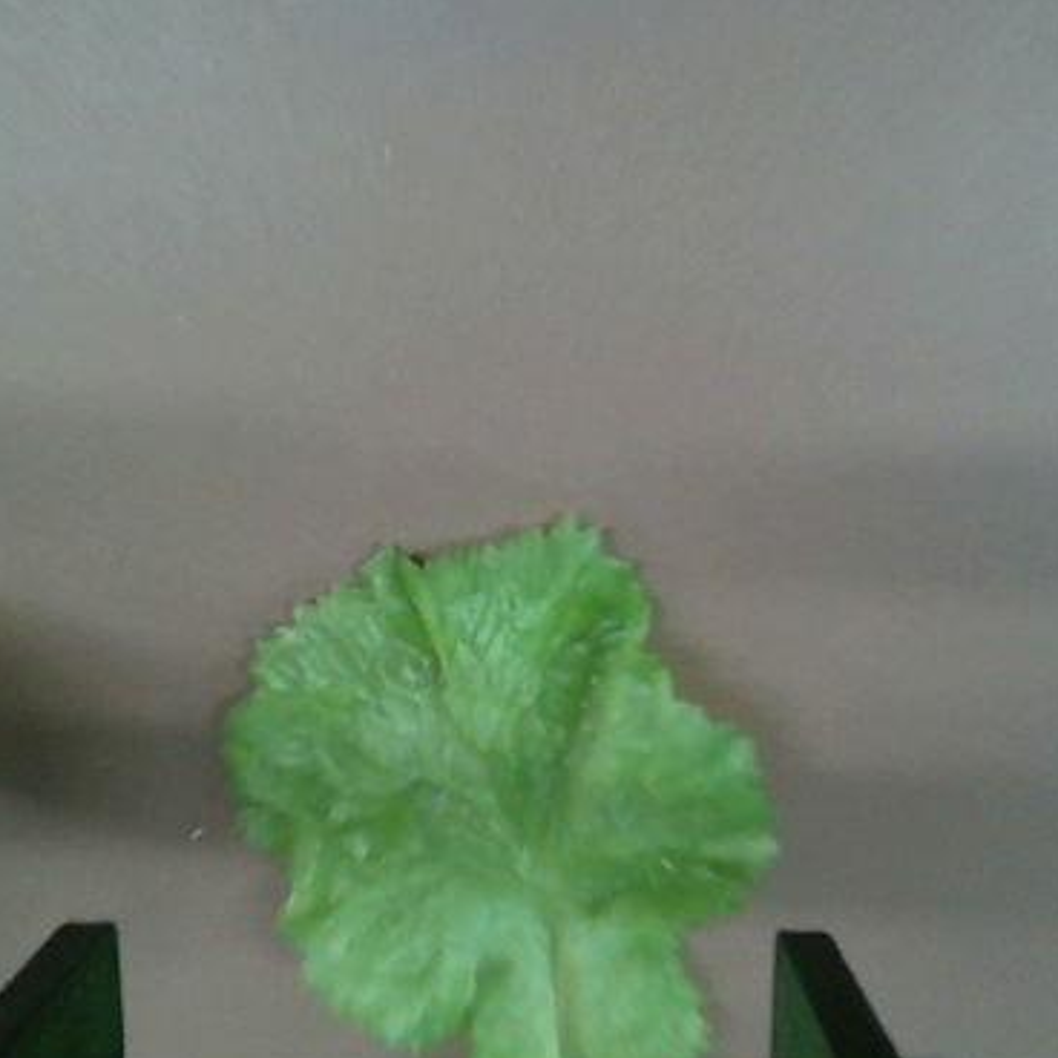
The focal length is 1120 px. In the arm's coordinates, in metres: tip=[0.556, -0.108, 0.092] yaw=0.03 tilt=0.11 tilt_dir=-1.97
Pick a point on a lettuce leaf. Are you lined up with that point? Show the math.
Lettuce leaf: at (501, 835)
Where the gripper would land: (495, 737)
Gap right in the image ~ 0.001 m
Gap up in the image ~ -0.025 m
Image right, in the arm's axes = (cos(yaw), sin(yaw)) = (cos(0.03), sin(0.03)) = (1.000, 0.030)
Image up, in the arm's axes = (-sin(yaw), cos(yaw)) = (-0.030, 1.000)
Move = gap right * image right + gap up * image up = 0.001 * (1.000, 0.030) + (-0.025) * (-0.030, 1.000) = (0.002, -0.025) m
Target = tip + move = (0.556, -0.108) + (0.002, -0.025) = (0.558, -0.133) m
Length of the move = sqrt(0.002**2 + (-0.025)**2) = 0.025 m
Lined up (within 0.02 m)? 0.025 >= 0.02, so no
